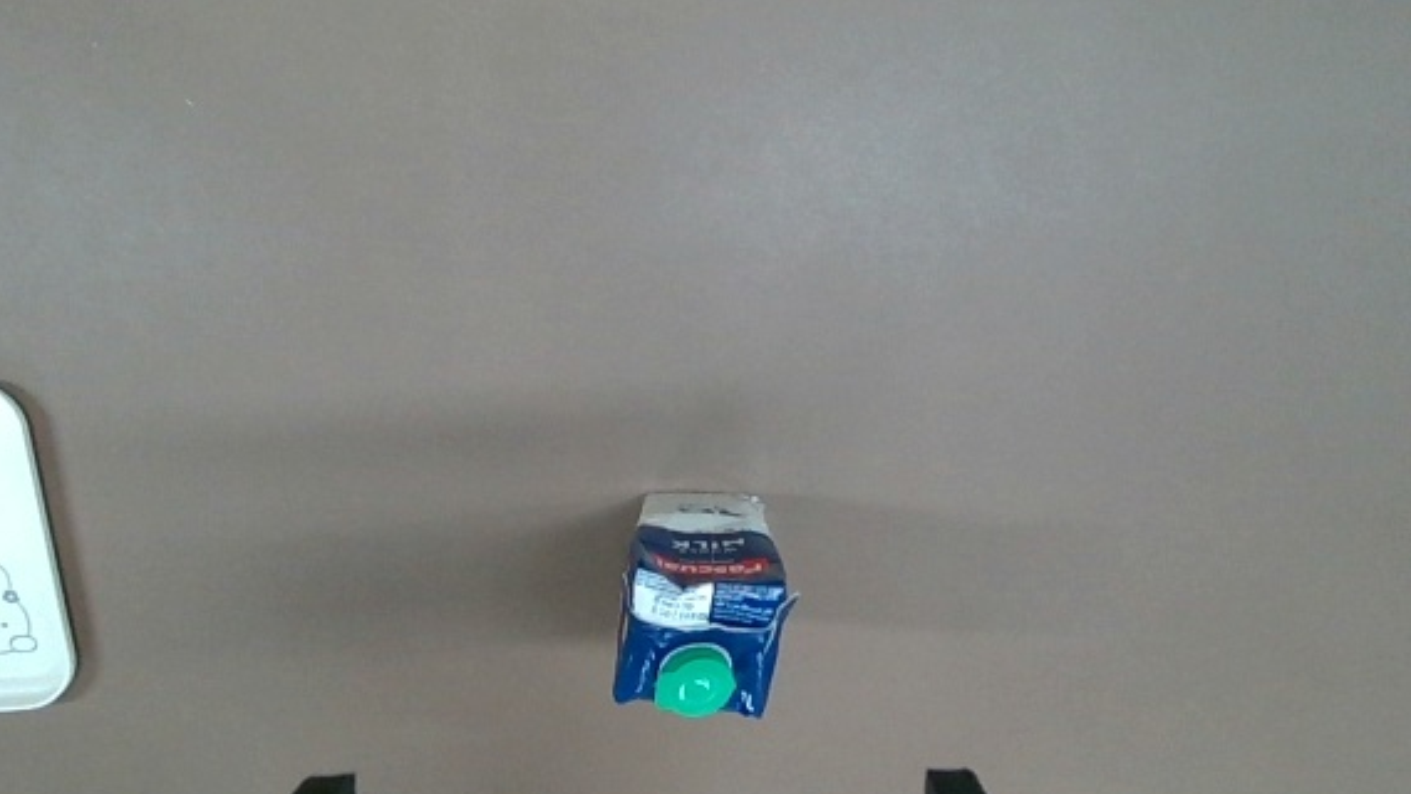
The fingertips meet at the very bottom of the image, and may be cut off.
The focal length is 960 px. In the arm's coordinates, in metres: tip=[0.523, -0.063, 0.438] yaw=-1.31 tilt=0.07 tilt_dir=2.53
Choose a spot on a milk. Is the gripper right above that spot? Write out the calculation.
Milk: pixel (700, 638)
Spot straight below the gripper: (716, 421)
Gap right in the picture ≈ -0.002 m
Gap up in the picture ≈ -0.066 m
Picture right, in the arm's axes = (cos(yaw), sin(yaw)) = (cos(-1.31), sin(-1.31)) = (0.258, -0.966)
Picture up, in the arm's axes = (-sin(yaw), cos(yaw)) = (0.966, 0.258)
Move = gap right × picture right + gap up × picture up = -0.002 × (0.258, -0.966) + (-0.066) × (0.966, 0.258) = (-0.064, -0.015) m
Target = tip + move = (0.523, -0.063) + (-0.064, -0.015) = (0.459, -0.078) m
Length of the move = √((-0.064)² + (-0.015)²) = 0.066 m
Lined up (within 0.02 m)? 0.066 ≥ 0.02, so no
